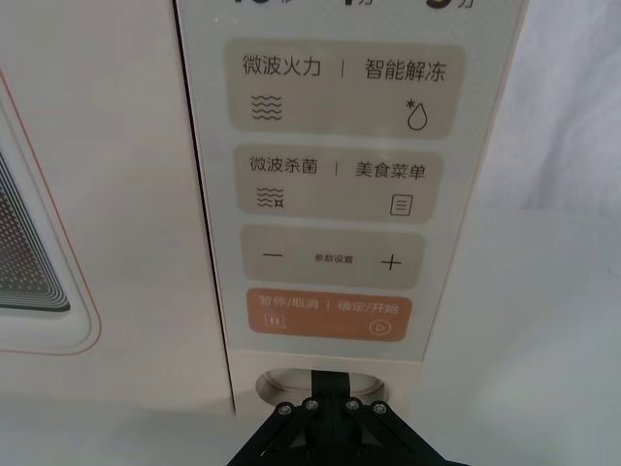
- camera range to the spot at pixel (349, 184) (cm): 11.1
- button visible: 1.
